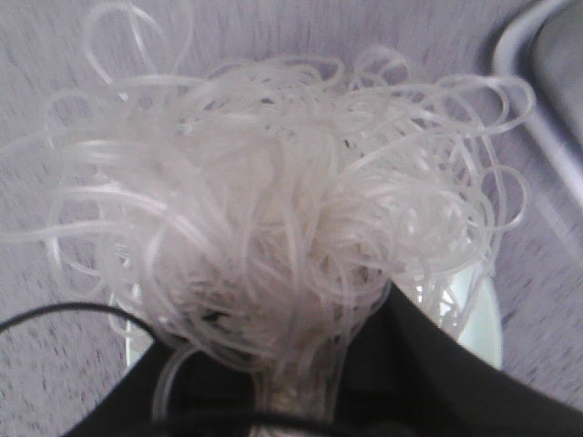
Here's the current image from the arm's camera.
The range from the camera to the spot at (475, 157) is 226 mm.
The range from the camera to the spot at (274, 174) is 108 mm.
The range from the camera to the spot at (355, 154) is 139 mm.
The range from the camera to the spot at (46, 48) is 260 mm.
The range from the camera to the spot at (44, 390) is 247 mm.
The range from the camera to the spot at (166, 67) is 255 mm.
